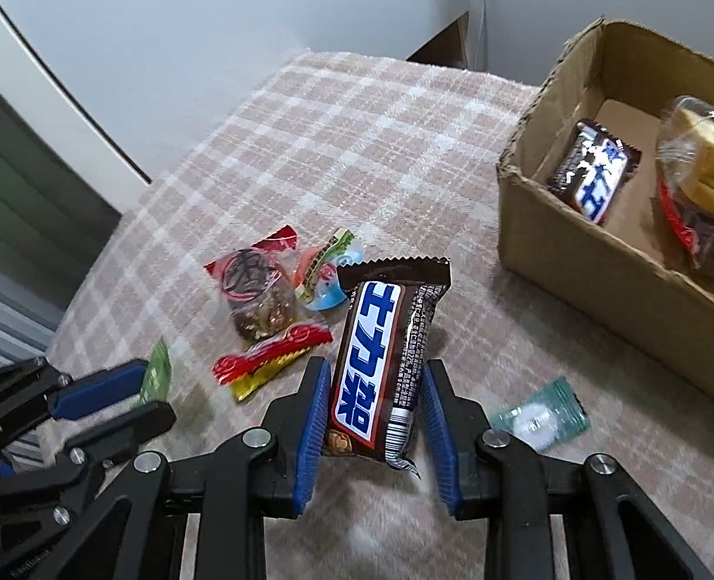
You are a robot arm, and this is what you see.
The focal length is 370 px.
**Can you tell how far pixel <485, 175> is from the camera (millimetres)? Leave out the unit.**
182

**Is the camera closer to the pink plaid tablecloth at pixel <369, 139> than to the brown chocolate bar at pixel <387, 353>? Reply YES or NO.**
NO

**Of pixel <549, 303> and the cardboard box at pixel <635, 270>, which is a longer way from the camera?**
pixel <549, 303>

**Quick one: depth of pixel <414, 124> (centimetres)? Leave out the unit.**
22

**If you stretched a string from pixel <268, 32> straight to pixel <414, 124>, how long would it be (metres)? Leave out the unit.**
0.22

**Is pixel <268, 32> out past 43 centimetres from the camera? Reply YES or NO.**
NO

